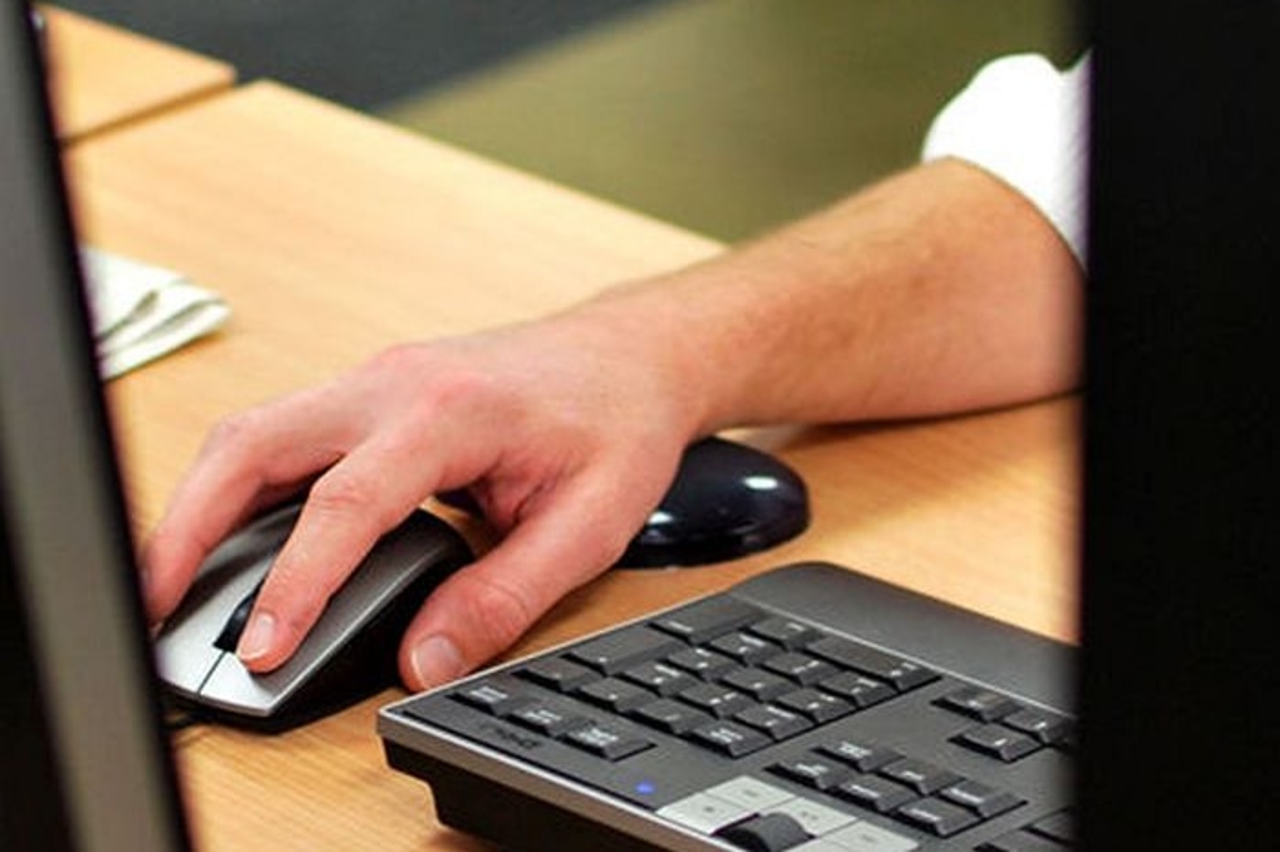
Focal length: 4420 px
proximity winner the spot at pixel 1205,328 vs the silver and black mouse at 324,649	spot at pixel 1205,328
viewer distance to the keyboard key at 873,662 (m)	1.20
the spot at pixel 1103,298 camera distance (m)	0.78
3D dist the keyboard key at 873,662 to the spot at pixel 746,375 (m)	0.22
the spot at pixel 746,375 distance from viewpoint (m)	1.40
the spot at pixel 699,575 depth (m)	1.33
